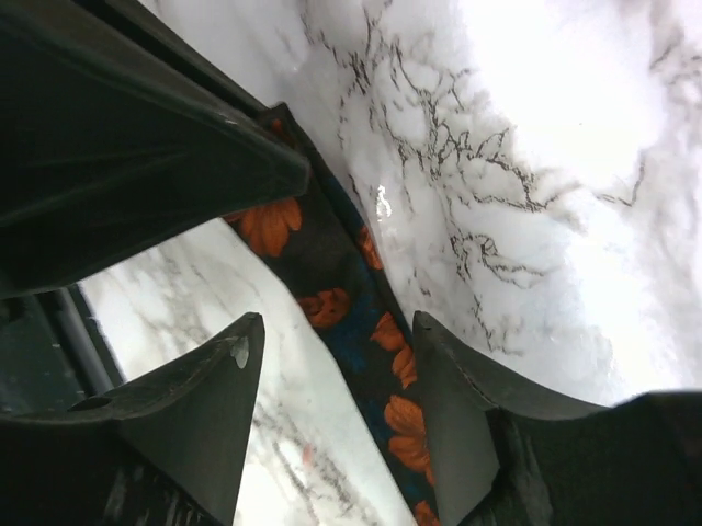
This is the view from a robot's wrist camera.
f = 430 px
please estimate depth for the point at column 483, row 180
0.153 m
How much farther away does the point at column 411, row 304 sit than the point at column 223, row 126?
0.074 m
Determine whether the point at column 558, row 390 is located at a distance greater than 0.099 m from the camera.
yes
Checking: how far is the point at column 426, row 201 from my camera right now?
0.161 m
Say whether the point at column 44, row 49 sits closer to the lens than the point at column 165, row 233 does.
yes
